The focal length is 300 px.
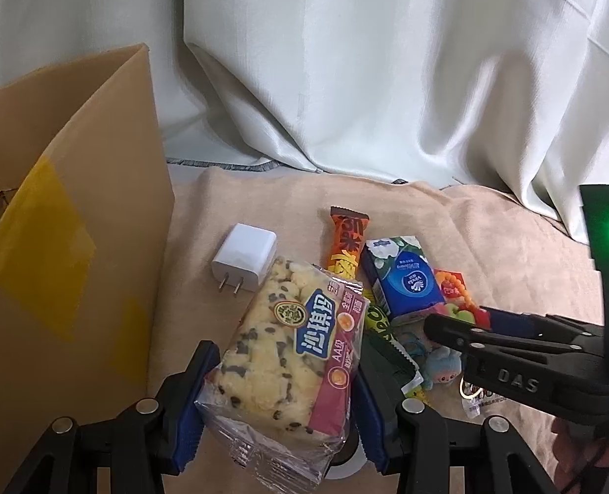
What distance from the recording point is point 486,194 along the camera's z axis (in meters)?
0.333

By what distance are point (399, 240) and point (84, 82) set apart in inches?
10.65

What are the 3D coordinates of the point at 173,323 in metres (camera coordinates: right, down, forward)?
(-0.090, 0.052, 0.192)

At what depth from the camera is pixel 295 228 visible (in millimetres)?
264

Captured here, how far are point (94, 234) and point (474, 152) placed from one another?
40.7 centimetres

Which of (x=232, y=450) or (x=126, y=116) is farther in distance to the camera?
(x=126, y=116)

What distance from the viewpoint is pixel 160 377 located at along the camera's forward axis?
0.555 feet

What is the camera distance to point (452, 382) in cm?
19.6

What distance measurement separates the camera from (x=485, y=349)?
126 millimetres

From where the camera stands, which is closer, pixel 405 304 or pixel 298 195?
pixel 405 304

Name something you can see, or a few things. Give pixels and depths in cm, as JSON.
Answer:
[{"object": "packaged cake snack", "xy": [294, 362], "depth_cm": 9.2}, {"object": "white charger", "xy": [244, 256], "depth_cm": 21.1}, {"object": "cardboard box", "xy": [28, 239], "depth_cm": 6.4}]

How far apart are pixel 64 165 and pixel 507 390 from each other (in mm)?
211

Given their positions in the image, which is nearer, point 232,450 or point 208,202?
point 232,450

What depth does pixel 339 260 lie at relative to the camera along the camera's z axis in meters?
0.230

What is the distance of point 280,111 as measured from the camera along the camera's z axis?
0.251 meters

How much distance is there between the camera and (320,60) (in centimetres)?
22.3

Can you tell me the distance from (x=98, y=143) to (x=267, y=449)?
0.461 feet

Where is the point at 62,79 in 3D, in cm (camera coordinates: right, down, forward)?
(-16.9, -12.6, 14.2)
